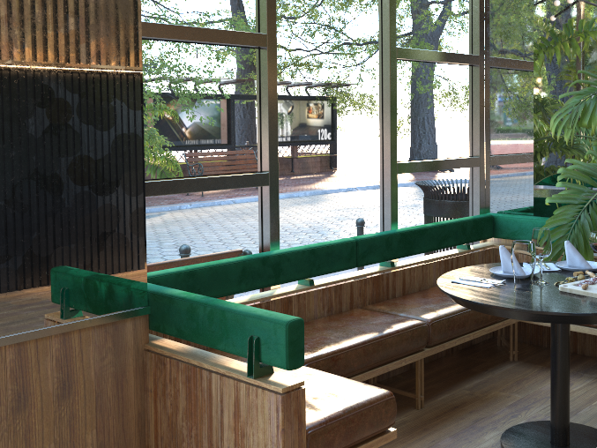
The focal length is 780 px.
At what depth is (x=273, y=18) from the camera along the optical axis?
12.9 ft

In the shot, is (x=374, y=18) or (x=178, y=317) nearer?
(x=178, y=317)

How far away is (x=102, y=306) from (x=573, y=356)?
3.11 meters

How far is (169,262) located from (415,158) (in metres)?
1.89

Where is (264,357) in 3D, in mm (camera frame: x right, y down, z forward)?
(-106, 437, 2646)

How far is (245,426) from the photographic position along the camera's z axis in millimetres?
2706

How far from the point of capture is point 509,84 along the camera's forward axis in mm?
5154

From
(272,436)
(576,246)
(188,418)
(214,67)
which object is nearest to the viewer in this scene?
(272,436)

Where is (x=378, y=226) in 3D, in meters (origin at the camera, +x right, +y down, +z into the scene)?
(0.49, 0.01, 4.71)

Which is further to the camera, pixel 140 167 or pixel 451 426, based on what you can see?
pixel 451 426

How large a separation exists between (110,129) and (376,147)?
81.5 inches

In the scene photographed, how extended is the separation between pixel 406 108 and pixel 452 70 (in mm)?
560

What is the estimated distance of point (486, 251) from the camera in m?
5.21

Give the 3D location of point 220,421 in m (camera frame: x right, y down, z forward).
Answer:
(-0.26, 0.68, 2.80)

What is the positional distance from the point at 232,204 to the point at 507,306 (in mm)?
1502

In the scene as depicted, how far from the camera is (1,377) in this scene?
9.01ft

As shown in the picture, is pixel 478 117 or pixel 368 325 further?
pixel 478 117

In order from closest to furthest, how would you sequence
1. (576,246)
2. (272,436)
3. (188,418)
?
(272,436) → (188,418) → (576,246)

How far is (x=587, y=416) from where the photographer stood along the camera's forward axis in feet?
12.7

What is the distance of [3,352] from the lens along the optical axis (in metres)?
2.74

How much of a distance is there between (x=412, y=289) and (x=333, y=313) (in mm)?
677

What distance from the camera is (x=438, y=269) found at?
191 inches

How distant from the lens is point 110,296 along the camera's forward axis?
3002 millimetres
